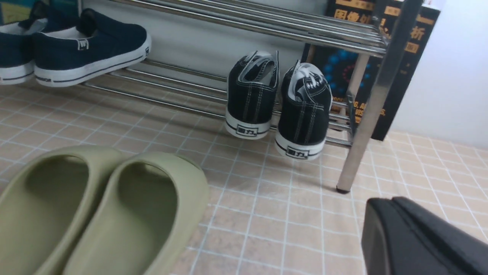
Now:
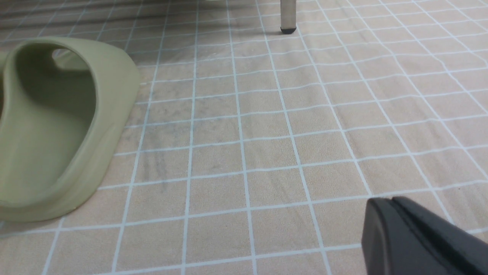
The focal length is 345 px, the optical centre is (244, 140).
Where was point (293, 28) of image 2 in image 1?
[348, 190]
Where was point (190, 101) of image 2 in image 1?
[243, 236]
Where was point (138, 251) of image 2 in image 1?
out of view
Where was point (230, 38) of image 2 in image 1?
[290, 181]
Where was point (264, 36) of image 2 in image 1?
[320, 189]
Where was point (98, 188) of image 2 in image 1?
out of view
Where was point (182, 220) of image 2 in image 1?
out of view
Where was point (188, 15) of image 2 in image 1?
[260, 144]
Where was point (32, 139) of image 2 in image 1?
[111, 239]
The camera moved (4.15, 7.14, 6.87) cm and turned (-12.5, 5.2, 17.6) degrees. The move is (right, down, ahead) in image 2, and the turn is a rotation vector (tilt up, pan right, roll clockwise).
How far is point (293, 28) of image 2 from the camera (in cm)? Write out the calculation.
Same point in image 1: (348, 190)
Lens distortion: small
Without the rotation = (348, 190) rotated by (12.5, -5.2, -17.6) degrees = (314, 87)
Shift in y = 87 - 28 = 59 px
Pixels from centre = 87 - 140 = -53 px
Depth = (focal length * move down - pixels from centre * move ahead) / shift = (345 * 7.14 - (-53) * 6.87) / 59 = (2463.3 - (-364.11)) / 59 = 2827.41 / 59 = 47.9 cm
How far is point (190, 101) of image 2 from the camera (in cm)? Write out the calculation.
Same point in image 1: (243, 236)
Lens distortion: small
Without the rotation = (243, 236) rotated by (12.5, -5.2, -17.6) degrees = (229, 160)
Shift in y = 160 - 101 = 59 px
Pixels from centre = 160 - 140 = 20 px
Depth = (focal length * move down - pixels from centre * move ahead) / shift = (345 * 7.14 - 20 * 6.87) / 59 = (2463.3 - 137.4) / 59 = 2325.9 / 59 = 39.4 cm
